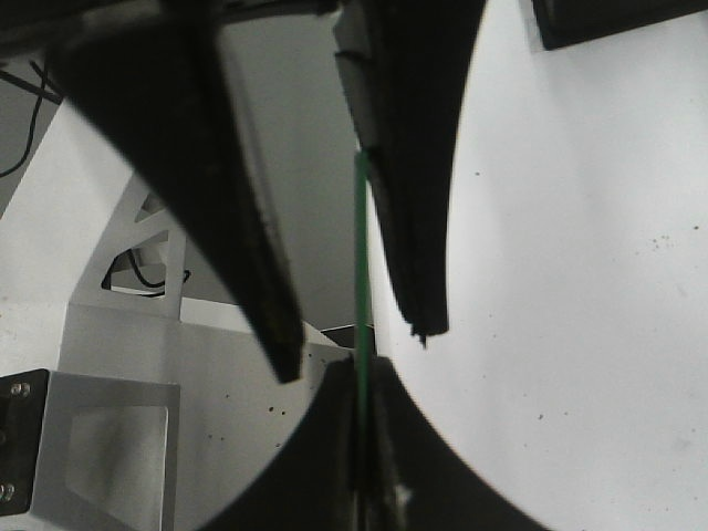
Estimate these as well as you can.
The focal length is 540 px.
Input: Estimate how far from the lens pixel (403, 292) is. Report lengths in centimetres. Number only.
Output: 10.9
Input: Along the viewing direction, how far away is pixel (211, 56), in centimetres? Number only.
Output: 8.3
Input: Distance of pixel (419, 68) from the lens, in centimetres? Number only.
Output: 9.0
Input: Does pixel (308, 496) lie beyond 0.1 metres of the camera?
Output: No
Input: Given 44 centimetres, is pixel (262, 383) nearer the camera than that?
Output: No
